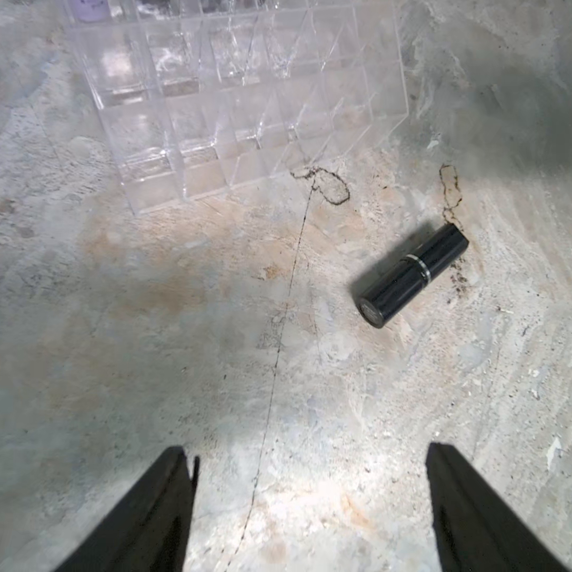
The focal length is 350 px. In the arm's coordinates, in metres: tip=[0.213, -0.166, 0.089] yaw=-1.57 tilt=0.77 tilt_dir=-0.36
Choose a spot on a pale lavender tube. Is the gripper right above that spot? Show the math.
Pale lavender tube: at (93, 4)
Going straight down, the gripper lands at: (254, 414)
Gap right in the picture ≈ -0.078 m
Gap up in the picture ≈ 0.151 m
Picture right, in the arm's axes = (cos(yaw), sin(yaw)) = (cos(-1.57), sin(-1.57)) = (0.001, -1.000)
Picture up, in the arm's axes = (-sin(yaw), cos(yaw)) = (1.000, 0.001)
Move = gap right × picture right + gap up × picture up = -0.078 × (0.001, -1.000) + 0.151 × (1.000, 0.001) = (0.151, 0.078) m
New position = tip + move = (0.213, -0.166) + (0.151, 0.078) = (0.364, -0.088) m
Distance to move = √(0.151² + 0.078²) = 0.170 m
Lined up (within 0.02 m)? 0.170 ≥ 0.02, so no
